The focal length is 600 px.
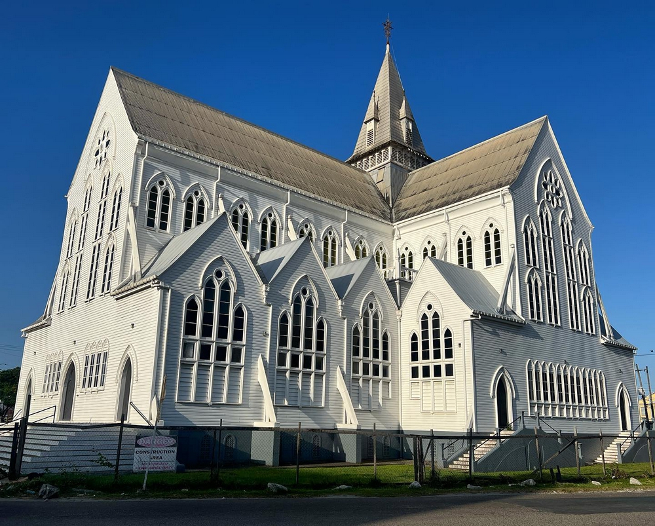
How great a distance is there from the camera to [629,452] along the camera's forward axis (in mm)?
34906

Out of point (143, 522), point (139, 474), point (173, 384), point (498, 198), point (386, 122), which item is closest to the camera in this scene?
point (143, 522)

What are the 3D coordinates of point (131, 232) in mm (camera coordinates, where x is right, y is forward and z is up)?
(-10018, 30578, 1577)

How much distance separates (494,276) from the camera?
38062mm

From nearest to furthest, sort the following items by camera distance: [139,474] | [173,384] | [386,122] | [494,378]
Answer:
[139,474] → [173,384] → [494,378] → [386,122]

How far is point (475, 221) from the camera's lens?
132 feet

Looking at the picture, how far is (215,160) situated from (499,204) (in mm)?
18307

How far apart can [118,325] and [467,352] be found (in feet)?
59.1

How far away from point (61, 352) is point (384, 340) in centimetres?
1878

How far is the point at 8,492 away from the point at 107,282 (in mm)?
16772

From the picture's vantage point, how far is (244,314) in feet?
94.3

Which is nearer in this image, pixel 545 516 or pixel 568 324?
pixel 545 516

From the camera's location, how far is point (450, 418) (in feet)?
106

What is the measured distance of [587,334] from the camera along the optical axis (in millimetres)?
41812

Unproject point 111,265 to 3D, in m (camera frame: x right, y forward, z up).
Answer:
(-11.42, 31.58, -0.14)

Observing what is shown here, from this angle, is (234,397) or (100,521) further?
(234,397)

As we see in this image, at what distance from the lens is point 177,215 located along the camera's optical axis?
1298 inches

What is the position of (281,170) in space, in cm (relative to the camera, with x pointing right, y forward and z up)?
(-308, 4038, 625)

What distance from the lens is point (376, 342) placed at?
34.8 m

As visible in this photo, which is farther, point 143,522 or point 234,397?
point 234,397

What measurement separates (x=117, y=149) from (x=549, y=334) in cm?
2862

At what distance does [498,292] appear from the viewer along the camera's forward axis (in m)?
37.2

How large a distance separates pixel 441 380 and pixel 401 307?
17.3ft
